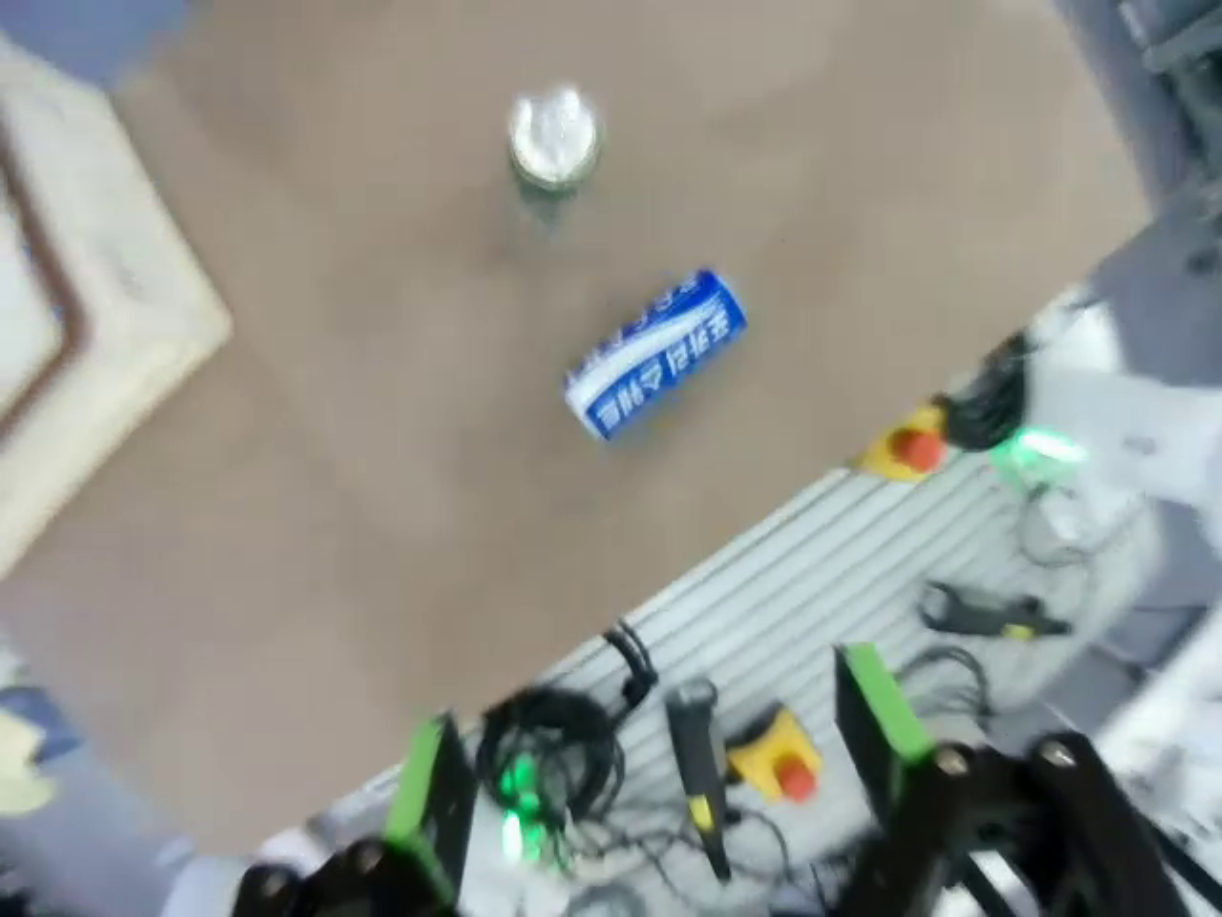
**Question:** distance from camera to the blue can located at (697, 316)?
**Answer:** 44.9 cm

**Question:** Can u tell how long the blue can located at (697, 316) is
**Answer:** 13.5 cm

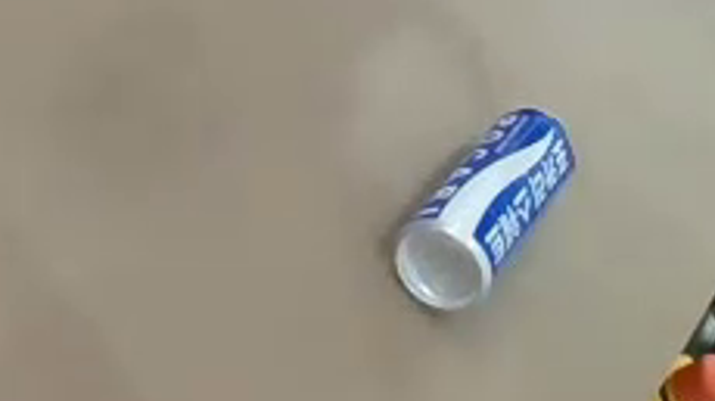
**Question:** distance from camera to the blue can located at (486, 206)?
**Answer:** 53.9 cm

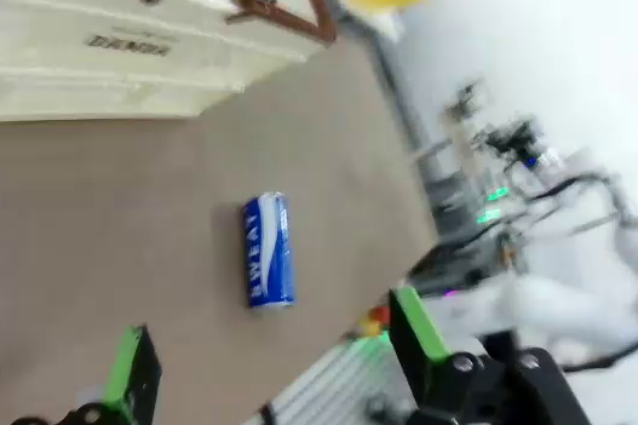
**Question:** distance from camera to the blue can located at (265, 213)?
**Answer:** 49.7 cm

